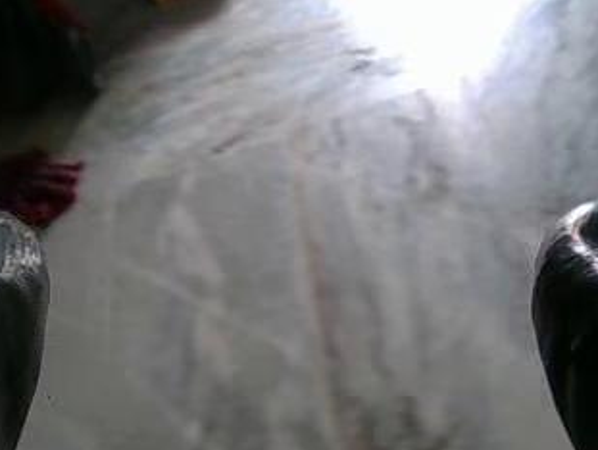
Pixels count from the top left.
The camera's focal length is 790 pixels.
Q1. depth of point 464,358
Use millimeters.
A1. 971 millimeters

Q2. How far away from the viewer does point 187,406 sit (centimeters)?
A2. 102.3 centimeters

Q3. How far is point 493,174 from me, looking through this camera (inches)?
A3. 45.4 inches

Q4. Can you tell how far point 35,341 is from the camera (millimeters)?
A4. 96 millimeters

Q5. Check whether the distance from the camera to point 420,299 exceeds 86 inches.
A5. No

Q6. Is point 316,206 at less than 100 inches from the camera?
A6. Yes

